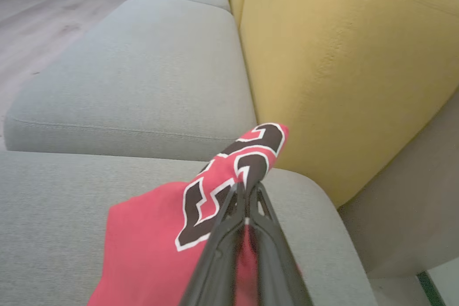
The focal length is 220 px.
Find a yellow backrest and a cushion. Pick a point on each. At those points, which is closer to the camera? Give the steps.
Yellow backrest: pixel (336, 74), depth ≈ 34.9 cm
Cushion: pixel (28, 215), depth ≈ 25.2 cm
Comparison: 25.2 < 34.9
Closer to the camera: cushion
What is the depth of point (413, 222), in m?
0.45
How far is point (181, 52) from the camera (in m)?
0.68
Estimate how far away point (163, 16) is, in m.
0.92
